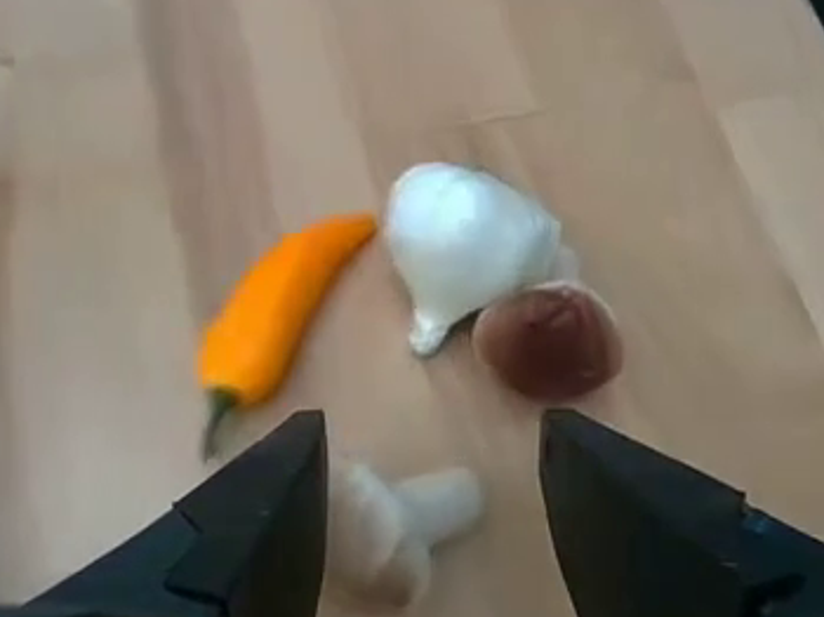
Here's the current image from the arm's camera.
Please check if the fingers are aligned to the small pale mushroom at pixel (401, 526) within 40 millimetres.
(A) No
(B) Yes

B

